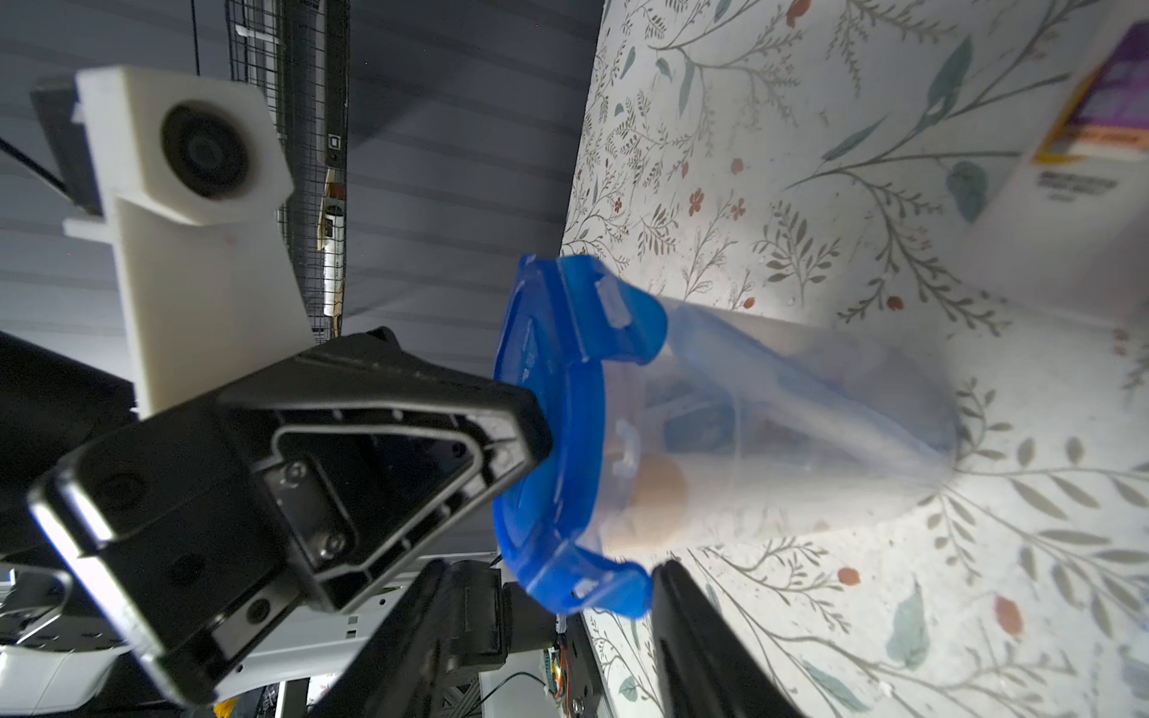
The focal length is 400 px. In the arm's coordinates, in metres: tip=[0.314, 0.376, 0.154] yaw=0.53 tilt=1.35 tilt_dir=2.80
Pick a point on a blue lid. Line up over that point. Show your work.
Blue lid: at (576, 320)
Where the gripper would land: (946, 568)
Offset right in the image ≈ 0.025 m (measured in the arm's xy plane; from this camera angle, the point appears left of the landing spot)
Offset up in the image ≈ 0.051 m
Image right, in the arm's axes = (cos(yaw), sin(yaw)) = (cos(0.53), sin(0.53)) = (0.863, 0.506)
Image up, in the arm's axes = (-sin(yaw), cos(yaw)) = (-0.506, 0.863)
Move = offset right * image right + offset up * image up = 0.025 * (0.863, 0.506) + 0.051 * (-0.506, 0.863) = (-0.004, 0.057) m
Target = tip + move = (0.314, 0.376) + (-0.004, 0.057) = (0.310, 0.433) m
Length of the move = sqrt((-0.004)^2 + 0.057^2) = 0.057 m
Lined up before moving (within 0.02 m)? 0.057 >= 0.02, so no
